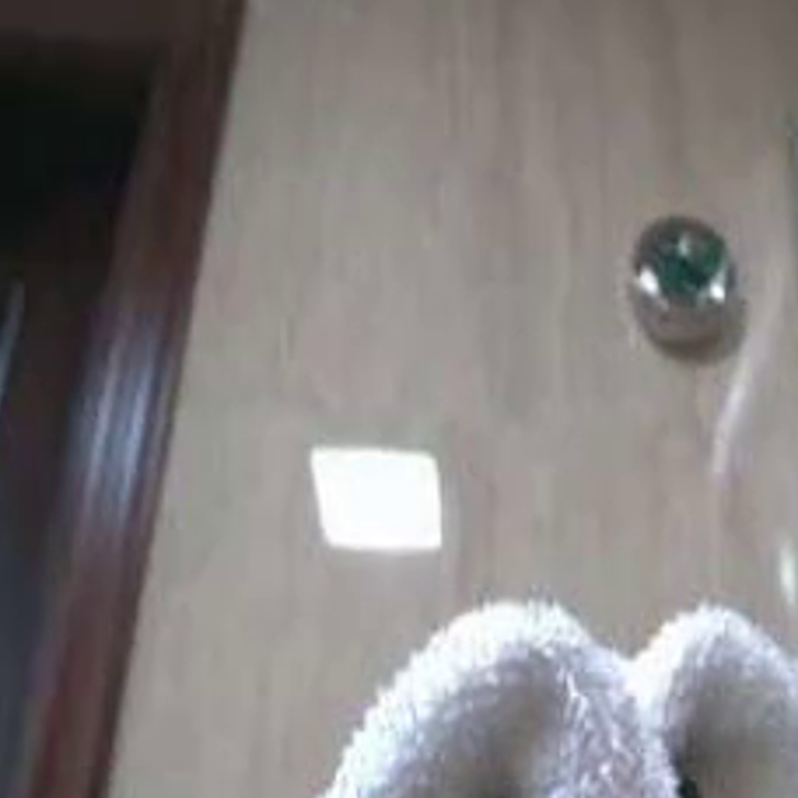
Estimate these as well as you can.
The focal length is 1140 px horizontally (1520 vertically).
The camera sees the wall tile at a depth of 33.4 inches.
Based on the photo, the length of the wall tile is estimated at 3.8 inches.
